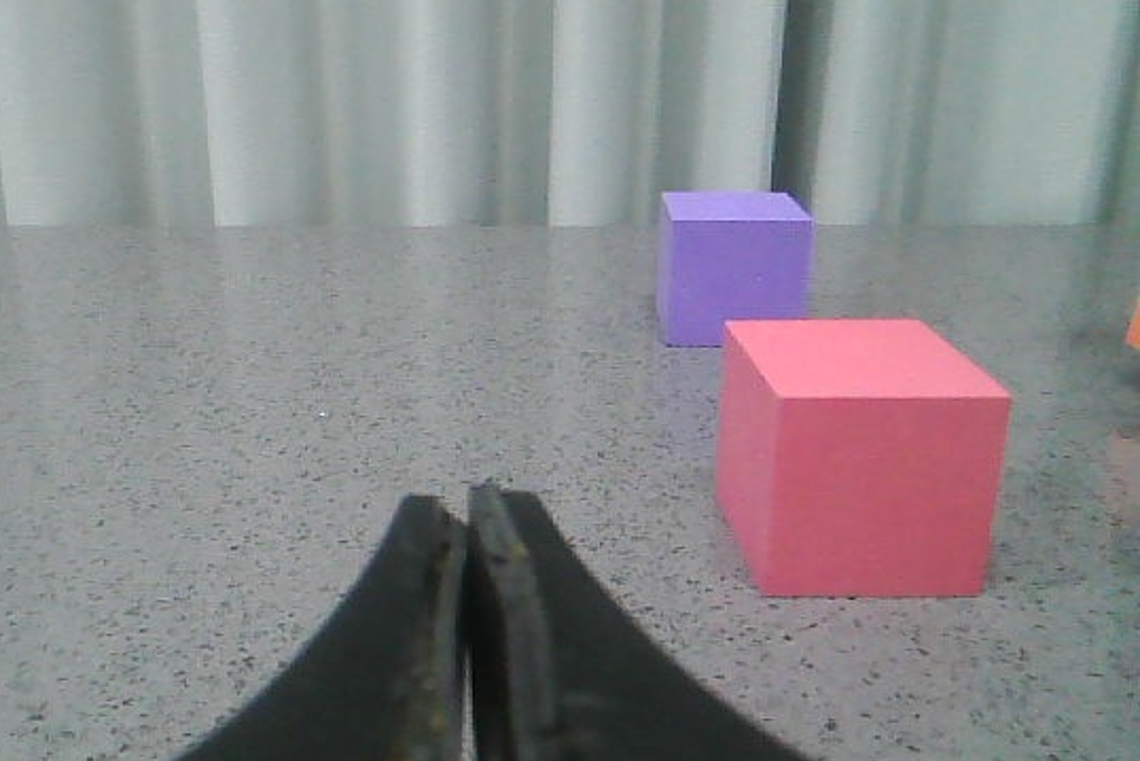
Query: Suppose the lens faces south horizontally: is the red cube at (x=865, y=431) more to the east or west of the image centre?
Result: west
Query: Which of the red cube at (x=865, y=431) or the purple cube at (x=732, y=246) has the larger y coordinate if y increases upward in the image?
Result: the purple cube
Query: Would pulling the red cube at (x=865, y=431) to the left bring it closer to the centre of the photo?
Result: yes
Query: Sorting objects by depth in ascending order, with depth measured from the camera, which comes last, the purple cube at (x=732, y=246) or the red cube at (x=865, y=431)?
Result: the purple cube
